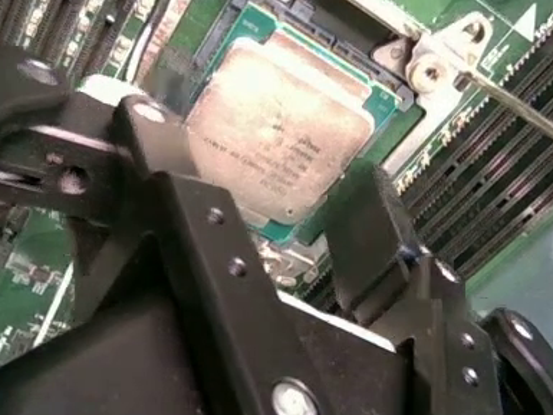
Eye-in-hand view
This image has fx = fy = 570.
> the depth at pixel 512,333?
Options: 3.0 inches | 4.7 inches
4.7 inches
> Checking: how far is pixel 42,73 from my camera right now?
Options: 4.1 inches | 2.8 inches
4.1 inches
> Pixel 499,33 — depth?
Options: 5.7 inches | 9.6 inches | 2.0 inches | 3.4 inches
5.7 inches
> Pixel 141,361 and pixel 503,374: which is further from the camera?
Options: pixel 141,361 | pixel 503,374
pixel 503,374
